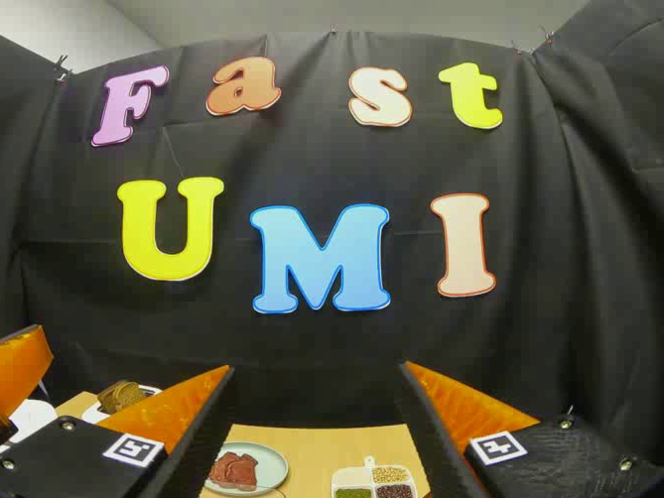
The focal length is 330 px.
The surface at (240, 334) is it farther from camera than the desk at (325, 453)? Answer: yes
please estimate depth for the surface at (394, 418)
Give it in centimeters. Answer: 76.3 centimeters, roughly.
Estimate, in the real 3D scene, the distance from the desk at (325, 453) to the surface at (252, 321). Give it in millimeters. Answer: My estimate is 414 millimeters.
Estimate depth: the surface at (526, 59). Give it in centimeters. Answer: About 90.2 centimeters.
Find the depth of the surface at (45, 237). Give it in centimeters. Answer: Approximately 72.8 centimeters.
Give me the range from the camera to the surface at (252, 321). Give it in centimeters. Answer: The depth is 77.9 centimeters.
